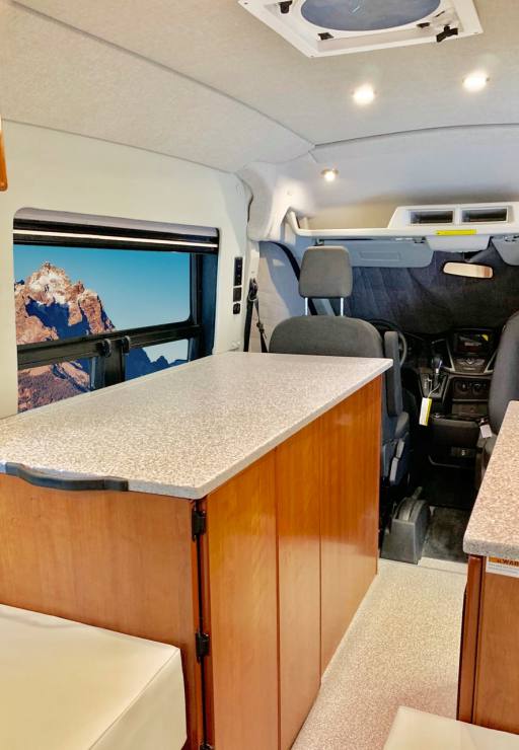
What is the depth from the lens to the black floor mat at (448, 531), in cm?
355.9
